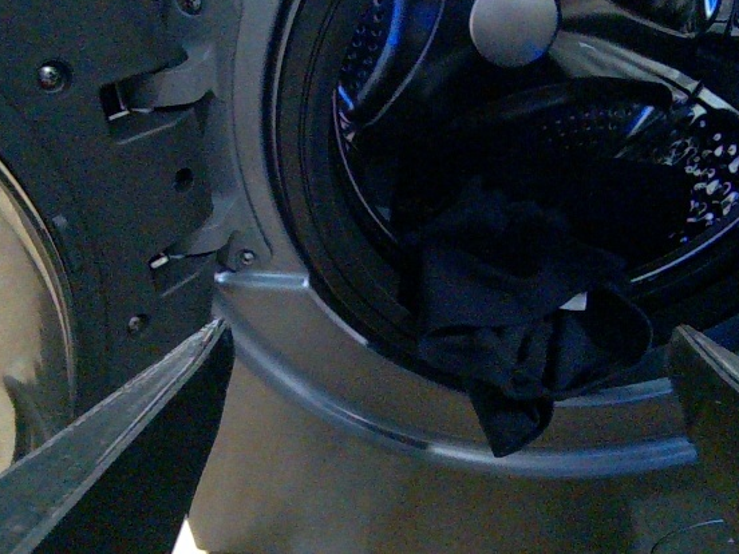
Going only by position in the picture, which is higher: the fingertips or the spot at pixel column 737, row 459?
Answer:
The fingertips
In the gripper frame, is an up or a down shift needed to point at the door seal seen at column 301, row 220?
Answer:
down
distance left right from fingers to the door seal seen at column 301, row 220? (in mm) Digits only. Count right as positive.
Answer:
-66
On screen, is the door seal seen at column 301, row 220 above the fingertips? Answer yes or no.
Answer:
Yes
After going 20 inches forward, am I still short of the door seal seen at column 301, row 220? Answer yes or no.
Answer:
No
